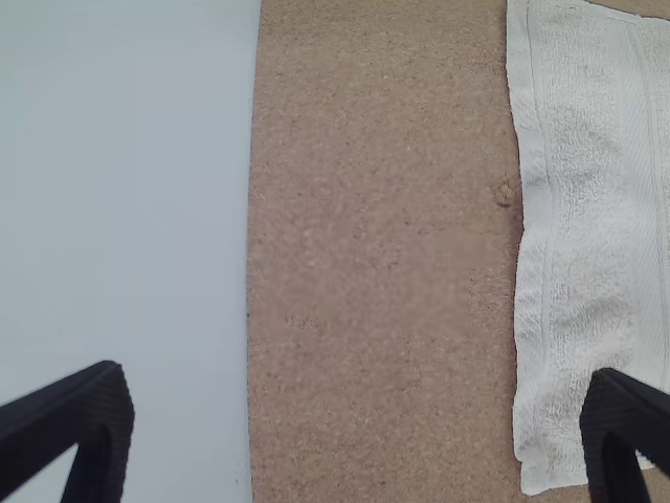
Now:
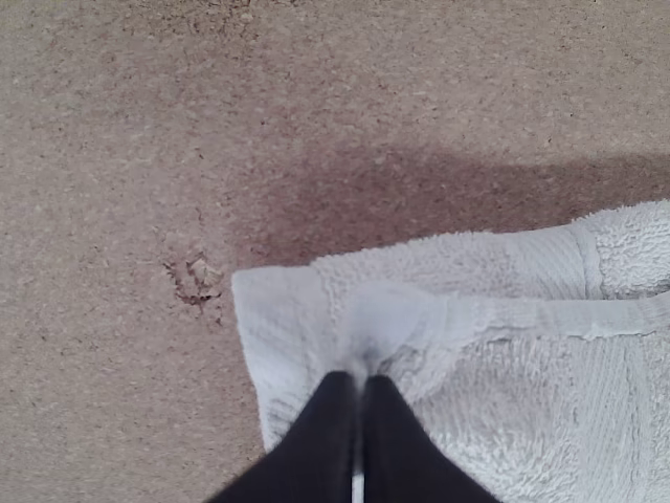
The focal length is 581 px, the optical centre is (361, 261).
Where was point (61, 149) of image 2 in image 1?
[423, 118]
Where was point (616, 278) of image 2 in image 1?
out of view
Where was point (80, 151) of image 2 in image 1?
[436, 121]
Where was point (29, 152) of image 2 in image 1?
[401, 117]
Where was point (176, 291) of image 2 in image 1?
[493, 199]
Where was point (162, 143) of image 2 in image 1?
[484, 124]
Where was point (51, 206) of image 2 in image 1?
[418, 148]
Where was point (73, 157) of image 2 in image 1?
[432, 124]
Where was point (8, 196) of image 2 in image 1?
[385, 138]
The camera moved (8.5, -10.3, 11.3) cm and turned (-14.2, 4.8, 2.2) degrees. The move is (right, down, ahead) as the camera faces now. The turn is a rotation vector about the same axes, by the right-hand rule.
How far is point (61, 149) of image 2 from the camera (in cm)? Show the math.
Match in image 1: (423, 118)
Lens distortion: too large to triangulate
Depth by eye ~ 13.3 cm
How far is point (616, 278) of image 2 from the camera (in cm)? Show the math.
Match in image 1: out of view, so can't triangulate
Depth by eye ~ 14.0 cm
